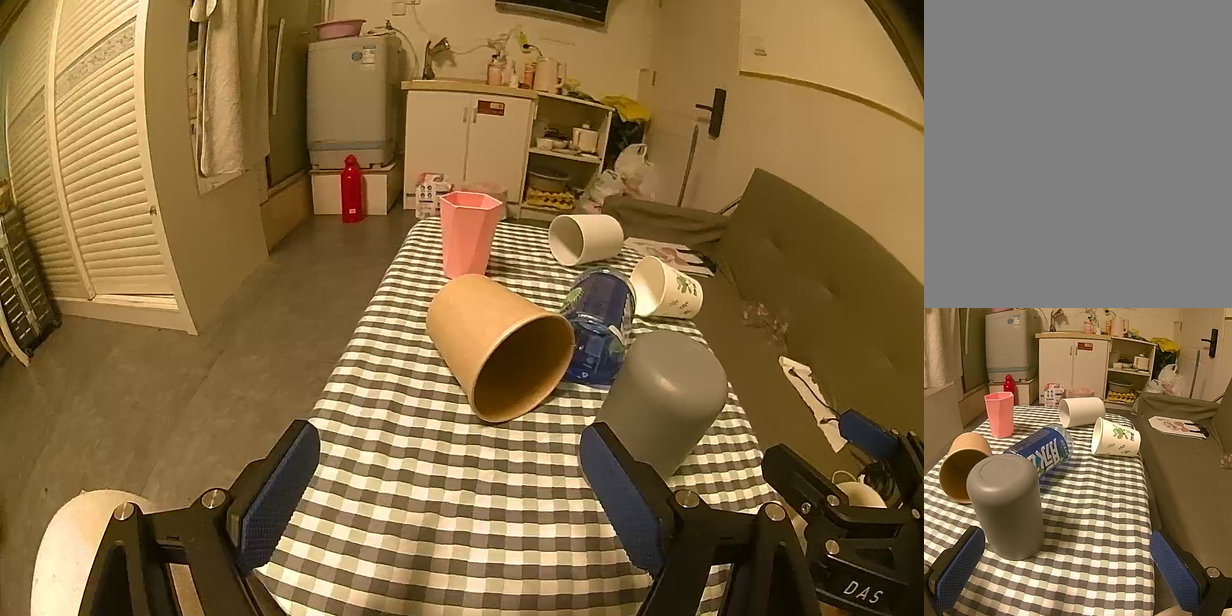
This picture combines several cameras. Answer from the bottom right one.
The printed paper cup at (1115, 442) has a width of 6.0 cm.
Taking depth into account, the printed paper cup at (1115, 442) and the brown paper cup at (962, 463) are 27.1 cm apart.
The estimate for the length of the white cup at (1081, 411) is 12.0 cm.
The estimated width of the white cup at (1081, 411) is 7.0 cm.
